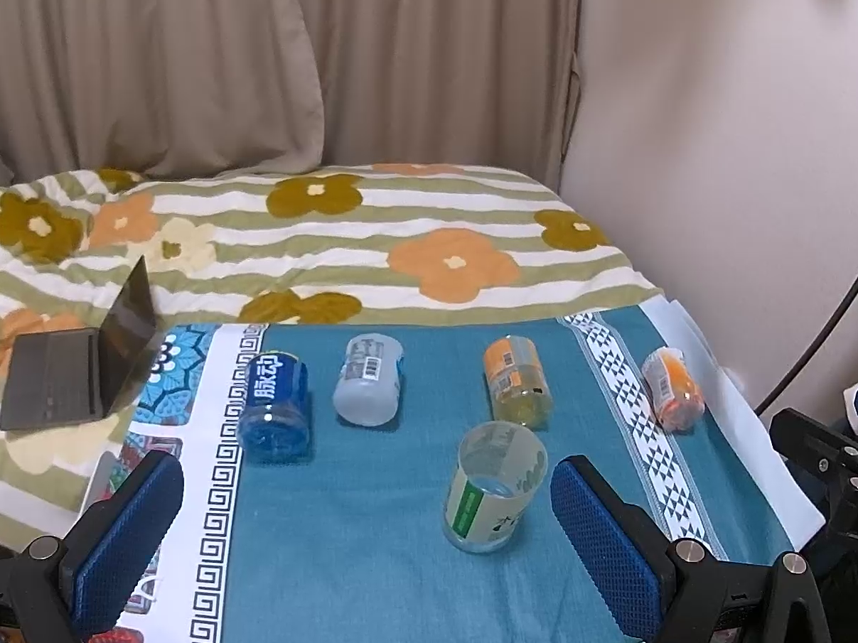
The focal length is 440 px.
Q1. Sorting items by how far they are from the camera, closest first, does the open laptop come after the blue cup at x=274, y=410?
a: no
b: yes
A1. b

Q2. A vertical partition drawn in the image halfway between the open laptop and the yellow-orange cup at x=517, y=381 splits the picture in two. Which part holds the open laptop: left or right?
a: left
b: right
A2. a

Q3. To make the open laptop as far from the camera as the yellow-orange cup at x=517, y=381, which way would the open laptop need to move, toward the camera or away from the camera?
a: away from the camera
b: toward the camera
A3. b

Q4. The blue cup at x=274, y=410 never gets reached by a sideways scan starting at the image centre if the scan goes which way, left or right?
a: right
b: left
A4. a

Q5. Hauling the open laptop over to the orange cup at x=672, y=386, which side of the open laptop is the trailing side, left or right?
a: left
b: right
A5. a

Q6. Which way do you tap the orange cup at x=672, y=386, right or left in this view, to open the gap between it and the yellow-orange cup at x=517, y=381?
a: left
b: right
A6. b

